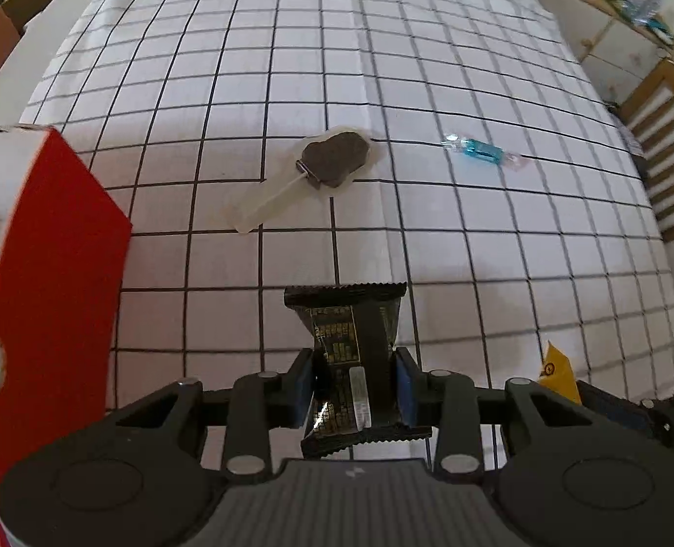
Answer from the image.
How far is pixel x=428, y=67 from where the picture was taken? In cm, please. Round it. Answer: The depth is 30 centimeters.
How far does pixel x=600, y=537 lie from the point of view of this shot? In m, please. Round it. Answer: 0.03 meters, roughly.
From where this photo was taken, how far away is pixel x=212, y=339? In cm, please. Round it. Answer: Its depth is about 20 centimeters.
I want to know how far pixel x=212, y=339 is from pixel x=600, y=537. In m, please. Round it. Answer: It comes to 0.20 meters.
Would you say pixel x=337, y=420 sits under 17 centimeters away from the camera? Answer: yes
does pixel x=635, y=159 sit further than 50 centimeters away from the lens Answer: yes
